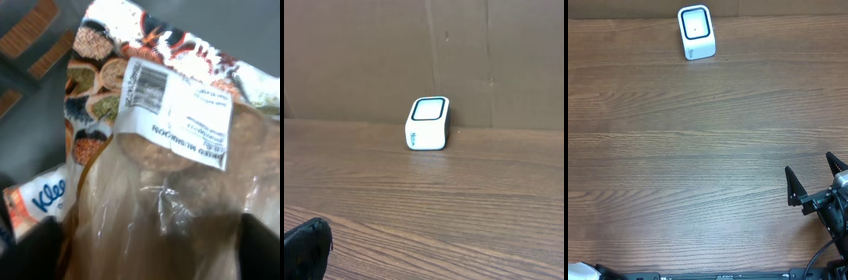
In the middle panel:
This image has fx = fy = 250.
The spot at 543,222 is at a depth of three hundred twenty-three millimetres.
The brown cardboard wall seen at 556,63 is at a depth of five hundred two millimetres.
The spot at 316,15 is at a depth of seven hundred sixty millimetres.
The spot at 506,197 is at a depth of three hundred eighty-two millimetres.
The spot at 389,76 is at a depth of seven hundred twenty-four millimetres.
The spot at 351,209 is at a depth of four hundred twenty-one millimetres.
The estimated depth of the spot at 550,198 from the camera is three hundred sixty millimetres.
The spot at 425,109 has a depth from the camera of five hundred ninety-two millimetres.
